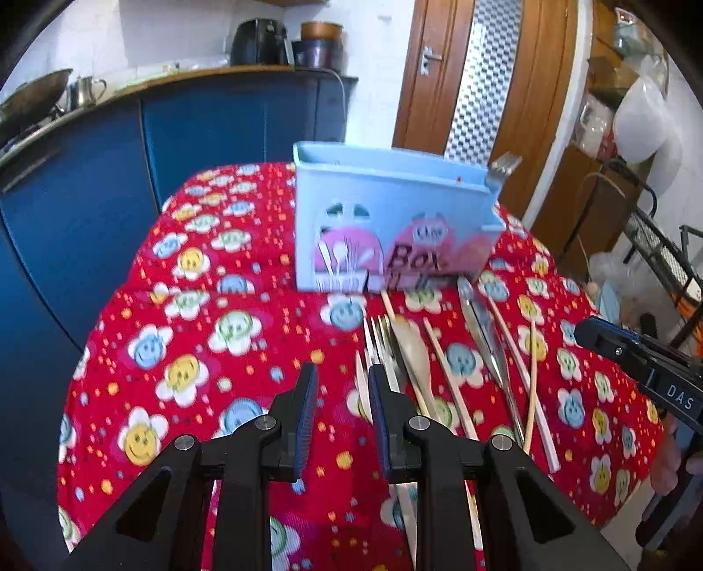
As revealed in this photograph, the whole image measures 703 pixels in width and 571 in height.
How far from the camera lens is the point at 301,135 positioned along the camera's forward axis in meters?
1.02

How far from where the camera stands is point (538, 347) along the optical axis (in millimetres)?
203

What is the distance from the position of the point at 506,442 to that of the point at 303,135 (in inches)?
50.02

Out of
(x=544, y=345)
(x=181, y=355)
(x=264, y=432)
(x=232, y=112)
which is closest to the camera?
(x=264, y=432)

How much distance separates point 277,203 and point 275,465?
0.32 meters

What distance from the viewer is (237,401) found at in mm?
153

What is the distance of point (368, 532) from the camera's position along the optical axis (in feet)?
0.35

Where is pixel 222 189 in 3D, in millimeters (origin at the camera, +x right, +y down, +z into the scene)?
(-186, -169, 355)

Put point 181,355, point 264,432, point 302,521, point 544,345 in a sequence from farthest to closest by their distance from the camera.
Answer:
point 544,345
point 181,355
point 302,521
point 264,432

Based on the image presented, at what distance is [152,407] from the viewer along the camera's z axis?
0.14 metres

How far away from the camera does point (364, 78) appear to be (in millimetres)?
1137

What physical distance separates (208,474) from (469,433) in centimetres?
15.1

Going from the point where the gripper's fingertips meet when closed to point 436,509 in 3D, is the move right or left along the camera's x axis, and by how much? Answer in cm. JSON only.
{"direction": "right", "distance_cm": 2.1}

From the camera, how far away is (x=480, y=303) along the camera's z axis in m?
0.23

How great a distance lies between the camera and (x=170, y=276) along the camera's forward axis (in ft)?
0.74

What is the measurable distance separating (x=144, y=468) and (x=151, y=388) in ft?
0.19

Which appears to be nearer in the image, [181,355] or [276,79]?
[181,355]

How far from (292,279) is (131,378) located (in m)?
0.17

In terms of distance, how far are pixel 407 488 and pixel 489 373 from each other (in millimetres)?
108

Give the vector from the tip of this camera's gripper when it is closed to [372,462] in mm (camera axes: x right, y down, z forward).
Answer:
(16, 59, 7)

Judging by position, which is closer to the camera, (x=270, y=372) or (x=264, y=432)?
(x=264, y=432)

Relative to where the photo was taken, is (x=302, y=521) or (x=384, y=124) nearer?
(x=302, y=521)

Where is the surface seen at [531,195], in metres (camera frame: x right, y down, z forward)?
(1.064, -0.604, 1.197)

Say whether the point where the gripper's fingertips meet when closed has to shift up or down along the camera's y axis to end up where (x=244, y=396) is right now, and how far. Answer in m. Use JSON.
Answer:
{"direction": "down", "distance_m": 0.026}

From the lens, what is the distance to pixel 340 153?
0.20m

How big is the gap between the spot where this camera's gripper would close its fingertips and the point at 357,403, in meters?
0.04

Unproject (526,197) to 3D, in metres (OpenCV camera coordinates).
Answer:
(1.038, -0.591, 1.222)
